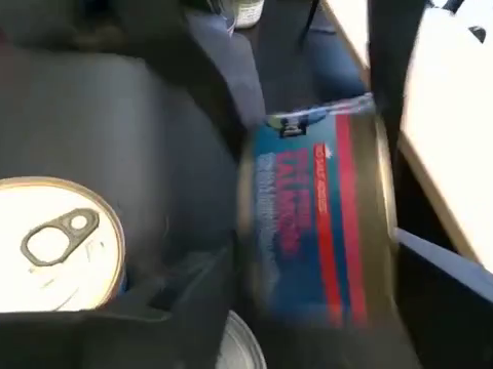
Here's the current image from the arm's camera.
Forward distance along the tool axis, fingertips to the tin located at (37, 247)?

3.6 cm along the approach axis.

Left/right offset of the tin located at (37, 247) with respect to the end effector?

12.3 cm to the left, roughly.

